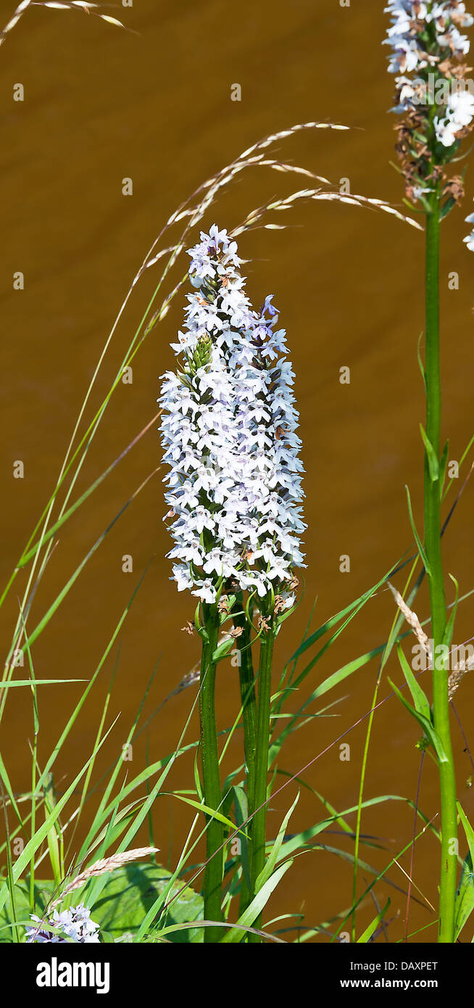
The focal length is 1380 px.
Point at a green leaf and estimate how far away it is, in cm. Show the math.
Pixel: (275, 849)
Edge pixels: (258, 890), (298, 792)
Span in the image = sqrt((298 - 258)^2 + (890 - 792)^2) = 106 px
True span: about 3.6 cm
Distance from the camera = focal length * true span / span in the image = 1380 * 3.6 / 106 = 46.9 cm
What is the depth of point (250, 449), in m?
0.469
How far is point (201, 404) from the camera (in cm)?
46.3
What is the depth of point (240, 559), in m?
0.467
